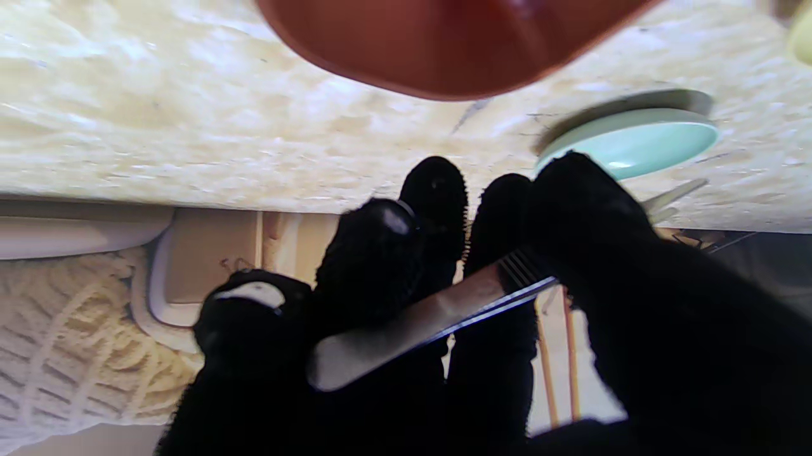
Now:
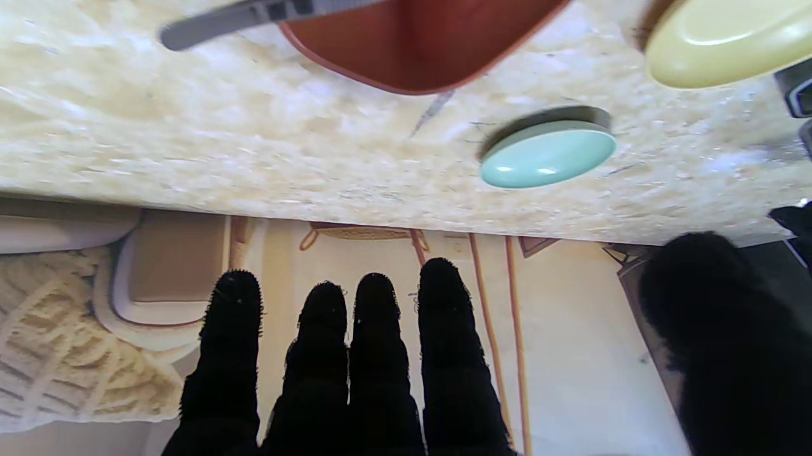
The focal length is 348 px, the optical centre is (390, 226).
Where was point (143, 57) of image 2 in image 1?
[139, 65]
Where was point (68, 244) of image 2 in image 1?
[106, 245]
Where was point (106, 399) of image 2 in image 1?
[147, 402]
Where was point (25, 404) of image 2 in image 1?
[71, 407]
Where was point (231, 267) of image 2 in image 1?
[263, 264]
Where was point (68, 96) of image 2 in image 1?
[73, 108]
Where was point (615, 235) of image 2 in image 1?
[689, 221]
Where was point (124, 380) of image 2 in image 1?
[162, 384]
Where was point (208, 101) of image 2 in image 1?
[219, 106]
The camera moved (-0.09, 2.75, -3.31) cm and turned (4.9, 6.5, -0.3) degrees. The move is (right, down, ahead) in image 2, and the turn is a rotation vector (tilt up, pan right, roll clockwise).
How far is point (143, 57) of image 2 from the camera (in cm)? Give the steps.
Match in image 1: (139, 65)
Lens distortion: small
With the camera's turn undone = (139, 65) rotated by (-4.9, -6.5, 0.3) degrees = (85, 85)
Parallax in x = 85 - 143 = -58 px
Pixels from centre = 85 - 390 = -305 px
Depth = (focal length * move right - pixels from centre * move ahead) / parallax = (348 * (-0.09) - (-305) * (-3.31)) / (-58) = (-31.32 - 1009.55) / (-58) = -1040.87 / (-58) = 17.9 cm
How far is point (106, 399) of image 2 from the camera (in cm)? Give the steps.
Match in image 1: (147, 402)
Lens distortion: small
With the camera's turn undone = (147, 402) rotated by (-4.9, -6.5, 0.3) degrees = (66, 459)
Parallax in y = 459 - 399 = 60 px
Pixels from centre = 459 - 226 = 233 px
Depth = (focal length * move down - pixels from centre * move ahead) / parallax = (348 * 2.75 - 233 * (-3.31)) / 60 = (957 - (-771.23)) / 60 = 1728.23 / 60 = 28.8 cm
